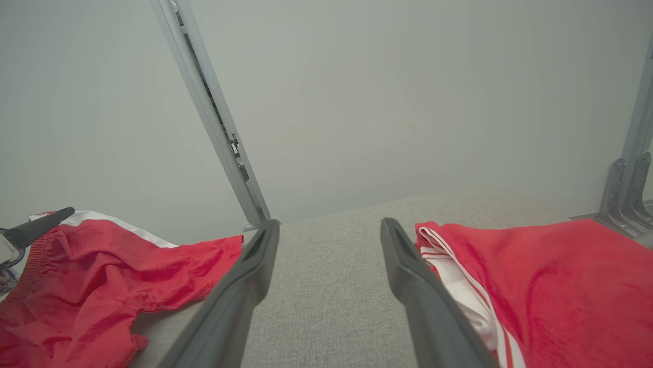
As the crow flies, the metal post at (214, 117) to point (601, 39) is 0.867 m.
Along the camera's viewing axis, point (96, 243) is 0.297 m out.
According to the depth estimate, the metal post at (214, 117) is 0.609 m from the camera.
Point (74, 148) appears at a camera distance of 0.638 m.
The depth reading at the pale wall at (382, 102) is 0.579 m.
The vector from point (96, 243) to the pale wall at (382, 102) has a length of 0.571 m.
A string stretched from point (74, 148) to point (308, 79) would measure 0.640 m.
